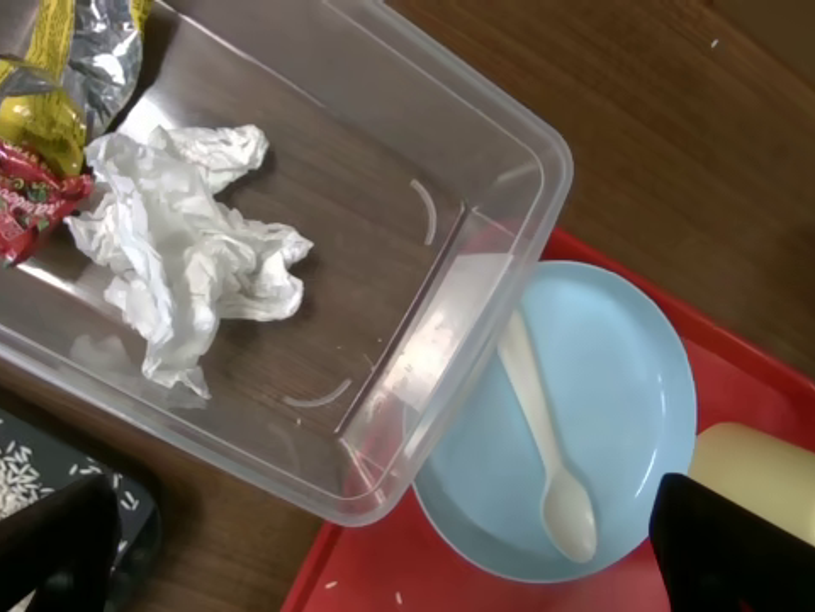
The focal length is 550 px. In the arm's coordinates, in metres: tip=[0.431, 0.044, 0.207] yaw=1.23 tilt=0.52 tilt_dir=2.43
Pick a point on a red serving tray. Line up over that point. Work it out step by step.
Red serving tray: at (382, 566)
Where the gripper would land: (307, 376)
Offset right in the image ≈ 0.044 m
Offset up in the image ≈ -0.110 m
Image right, in the arm's axes = (cos(yaw), sin(yaw)) = (cos(1.23), sin(1.23)) = (0.334, 0.942)
Image up, in the arm's axes = (-sin(yaw), cos(yaw)) = (-0.942, 0.334)
Move = offset right * image right + offset up * image up = 0.044 * (0.334, 0.942) + (-0.110) * (-0.942, 0.334) = (0.118, 0.005) m
New position = tip + move = (0.431, 0.044) + (0.118, 0.005) = (0.549, 0.049) m
Distance to move = sqrt(0.118^2 + 0.005^2) = 0.118 m
Lined up already (within 0.02 m)? 0.118 >= 0.02, so no
